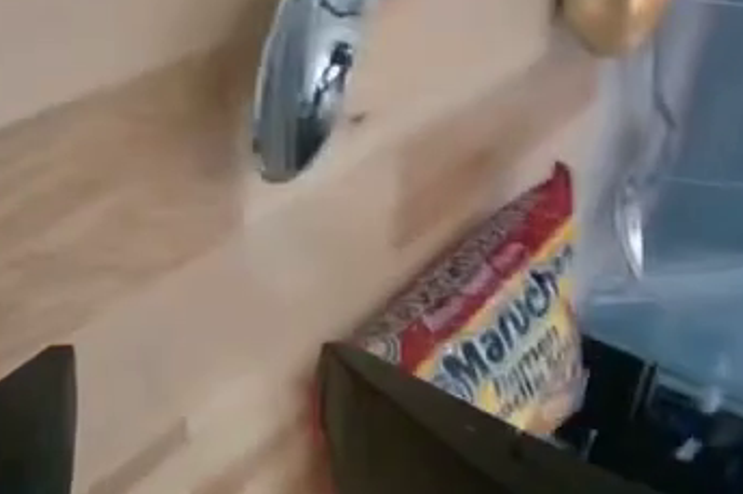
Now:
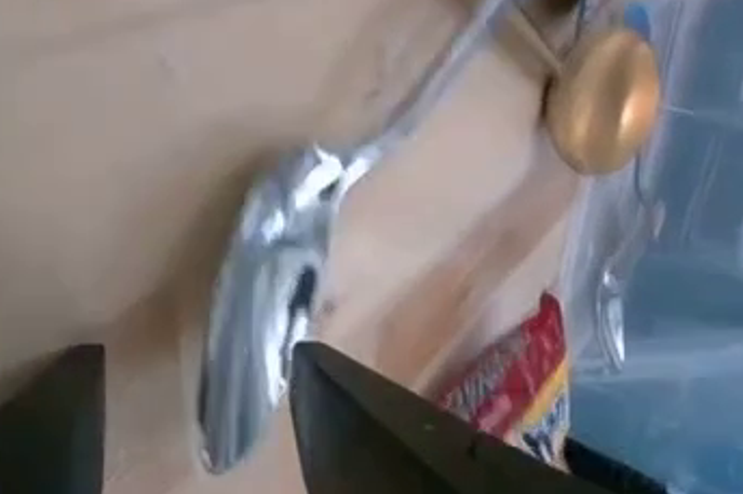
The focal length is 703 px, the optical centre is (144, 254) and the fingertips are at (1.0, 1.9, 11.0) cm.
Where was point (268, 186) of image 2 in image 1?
out of view
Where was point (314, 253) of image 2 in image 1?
[351, 28]
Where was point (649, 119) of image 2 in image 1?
[660, 7]
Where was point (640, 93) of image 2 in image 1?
out of view
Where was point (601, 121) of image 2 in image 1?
out of view
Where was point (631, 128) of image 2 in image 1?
[642, 11]
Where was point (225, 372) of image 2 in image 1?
[276, 104]
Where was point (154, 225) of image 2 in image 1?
out of view
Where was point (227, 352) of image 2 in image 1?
[277, 88]
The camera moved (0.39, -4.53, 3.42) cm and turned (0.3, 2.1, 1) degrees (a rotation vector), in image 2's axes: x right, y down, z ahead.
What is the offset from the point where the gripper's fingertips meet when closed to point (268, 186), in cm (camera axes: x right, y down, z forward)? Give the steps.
In image 1: out of view, so can't triangulate
Depth ≈ 11.9 cm
Right of the camera = (x − centre x) × depth / focal length = (268 − 144) × 11.9 / 703 = 2.1 cm
Down from the camera = (y − centre y) × depth / focal length = (186 − 254) × 11.9 / 703 = -1.2 cm
Offset = (right, down, depth) − fingertips = (2.1, -1.2, 11.9) − (1.0, 1.9, 11.0) = (1.1, -3.1, 0.9) cm
Would closing now pinch that exact spot? no
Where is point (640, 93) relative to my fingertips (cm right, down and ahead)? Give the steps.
In image 1: out of view, so can't triangulate
Depth ≈ 22.6 cm
Right of the camera ≈ 16.2 cm
Down from the camera ≈ -5.3 cm
Offset = (right, down, depth) − fingertips = (16.2, -5.3, 22.6) − (1.0, 1.9, 11.0) = (15.2, -7.2, 11.6) cm
Would closing now pinch that exact spot? no
